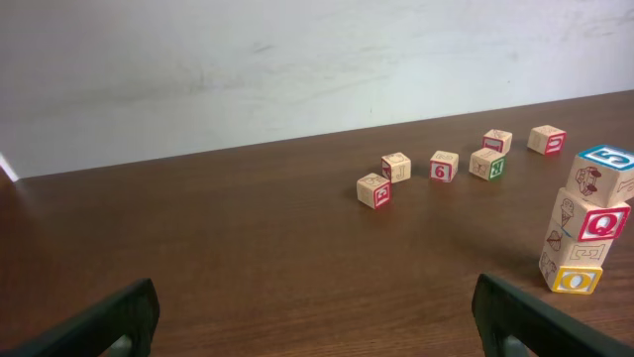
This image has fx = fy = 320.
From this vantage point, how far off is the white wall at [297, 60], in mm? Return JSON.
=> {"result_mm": 559}
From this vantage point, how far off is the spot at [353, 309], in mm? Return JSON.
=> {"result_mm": 285}
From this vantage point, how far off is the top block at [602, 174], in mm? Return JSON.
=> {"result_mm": 218}
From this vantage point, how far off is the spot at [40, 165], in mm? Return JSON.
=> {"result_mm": 621}
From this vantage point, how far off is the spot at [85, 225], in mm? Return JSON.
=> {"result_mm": 455}
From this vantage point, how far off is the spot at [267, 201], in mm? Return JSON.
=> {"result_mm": 450}
